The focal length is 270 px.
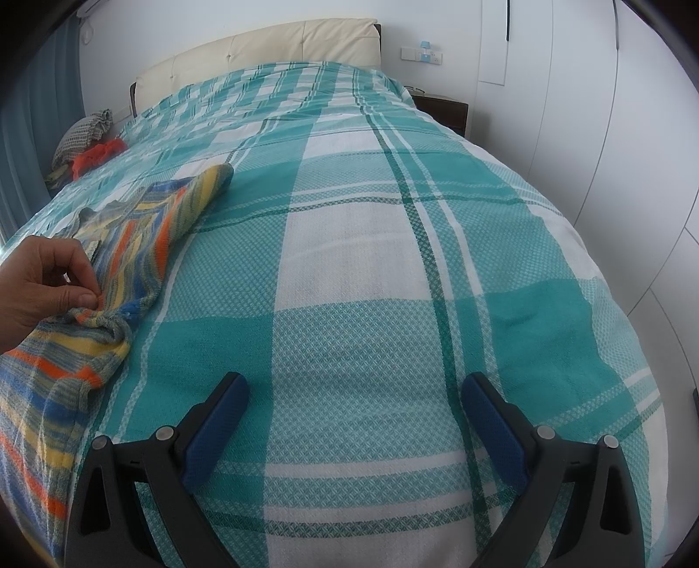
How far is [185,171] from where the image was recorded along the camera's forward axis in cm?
25.3

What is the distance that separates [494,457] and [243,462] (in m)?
0.082

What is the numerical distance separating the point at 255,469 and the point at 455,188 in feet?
0.678

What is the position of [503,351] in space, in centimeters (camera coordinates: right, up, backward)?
(6.3, -2.1, -9.8)

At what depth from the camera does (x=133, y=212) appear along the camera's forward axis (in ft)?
0.653

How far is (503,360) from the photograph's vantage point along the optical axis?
96 millimetres

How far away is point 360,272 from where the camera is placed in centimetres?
12.8

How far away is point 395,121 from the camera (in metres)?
0.319

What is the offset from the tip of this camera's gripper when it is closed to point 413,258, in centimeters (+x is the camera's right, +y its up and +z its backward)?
(3.0, 5.8, -0.2)

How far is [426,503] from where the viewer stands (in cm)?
6.3

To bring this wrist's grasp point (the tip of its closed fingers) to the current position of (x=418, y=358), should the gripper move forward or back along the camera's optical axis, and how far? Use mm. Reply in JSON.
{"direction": "back", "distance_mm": 32}

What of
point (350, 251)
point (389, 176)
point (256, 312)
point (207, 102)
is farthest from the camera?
point (207, 102)

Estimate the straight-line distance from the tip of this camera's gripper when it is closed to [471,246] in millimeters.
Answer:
93

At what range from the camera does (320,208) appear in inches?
6.47

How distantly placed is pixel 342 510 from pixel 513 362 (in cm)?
8.5

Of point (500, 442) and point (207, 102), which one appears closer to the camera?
point (500, 442)

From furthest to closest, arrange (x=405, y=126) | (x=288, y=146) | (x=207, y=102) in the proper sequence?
(x=207, y=102)
(x=405, y=126)
(x=288, y=146)

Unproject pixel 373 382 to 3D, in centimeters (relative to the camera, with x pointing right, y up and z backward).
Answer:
(0.8, -2.9, -9.3)

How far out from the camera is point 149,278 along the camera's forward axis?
4.94 inches

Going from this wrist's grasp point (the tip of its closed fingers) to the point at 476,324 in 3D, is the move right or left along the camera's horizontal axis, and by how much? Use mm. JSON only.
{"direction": "right", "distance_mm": 52}

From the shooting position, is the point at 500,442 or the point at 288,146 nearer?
the point at 500,442

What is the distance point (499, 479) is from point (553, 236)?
0.159 metres

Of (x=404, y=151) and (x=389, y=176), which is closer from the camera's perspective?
(x=389, y=176)

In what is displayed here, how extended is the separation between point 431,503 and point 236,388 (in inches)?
3.05

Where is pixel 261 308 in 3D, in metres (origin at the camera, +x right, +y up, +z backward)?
(-0.041, -0.004, -0.117)

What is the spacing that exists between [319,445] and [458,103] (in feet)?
4.883

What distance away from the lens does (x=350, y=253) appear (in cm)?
13.6
